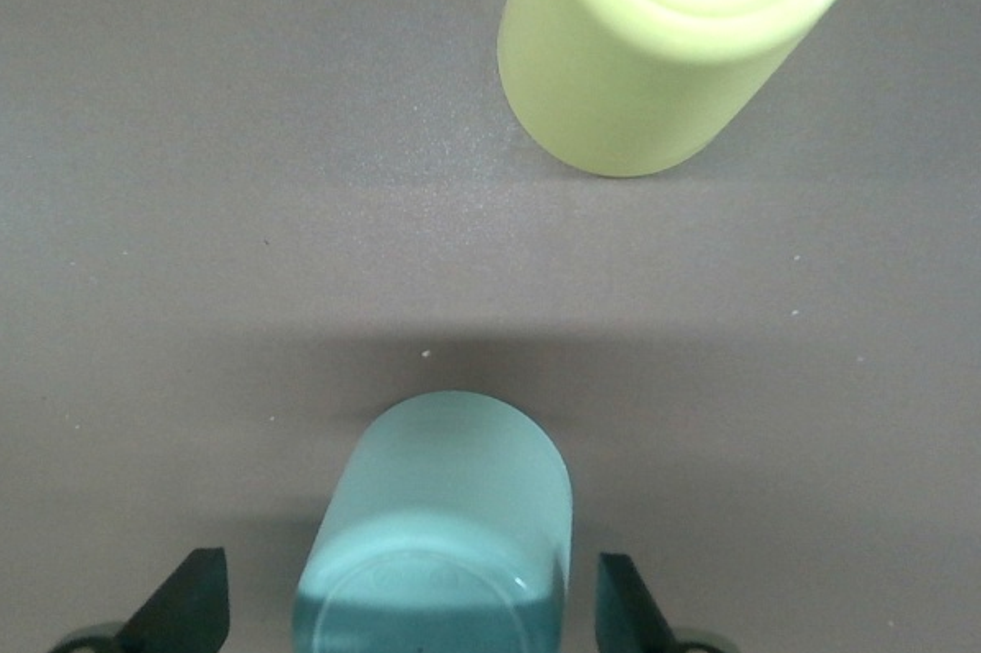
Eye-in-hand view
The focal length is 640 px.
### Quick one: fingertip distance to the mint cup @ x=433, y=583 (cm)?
4.3

